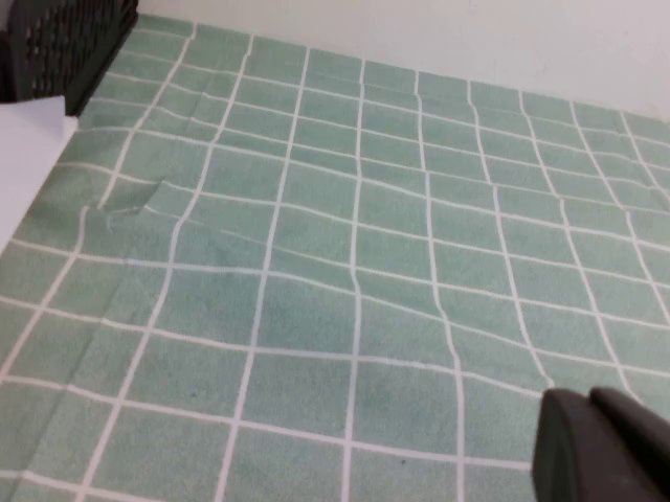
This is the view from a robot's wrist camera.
Question: Is the separation between the surface at (342, 328) and the camera under 50 cm? Yes or no?
Answer: yes

Question: How far off is the surface at (329, 364) from whoever took this picture?
Answer: 29.3 cm

Question: The surface at (339, 424) is how far from the camera?
Answer: 27.1 cm

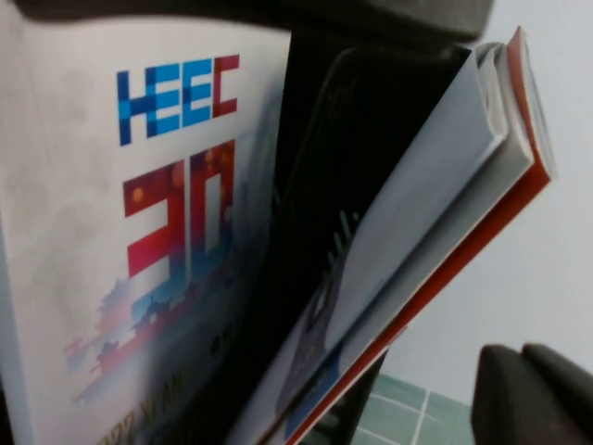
Question: Is the separation between the surface at (380, 324) and the camera under 24 cm? Yes or no?
Answer: yes

Question: How far off is the surface at (510, 356) from whoever took this picture?
Answer: 10.6 cm

Question: The surface at (498, 171) is how far from the camera?
Answer: 16.3 cm

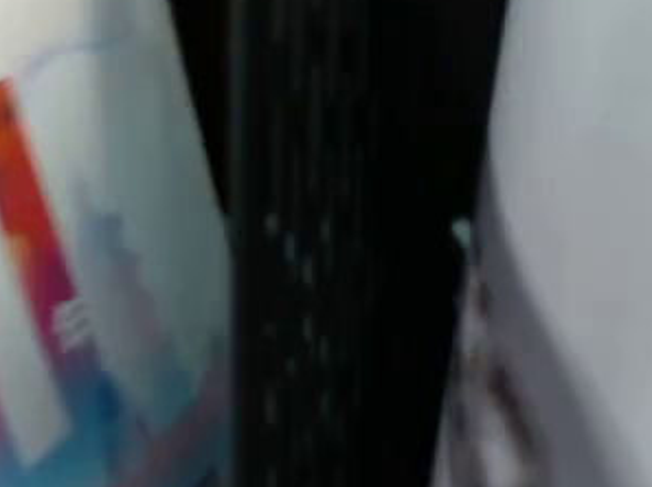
Question: Is the separation between the surface at (49, 395) and the camera under 10 cm? Yes or no?
Answer: no

Question: How far off is the surface at (110, 1) from whoever took this picture?
Answer: 26.3 cm

Question: The surface at (321, 161) is how far from the camera?
Answer: 26.0 cm

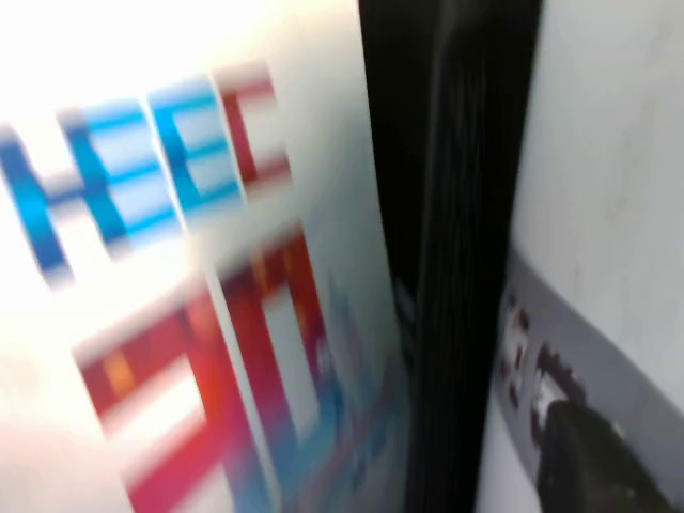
Question: Is the separation between the surface at (593, 457) and the camera under 19 cm? Yes or no?
Answer: yes

Question: How far off is the surface at (553, 426) from whoever took this picture?
Answer: 10.9 cm

Question: The surface at (550, 437) is how far from the camera?
Answer: 11.0 cm

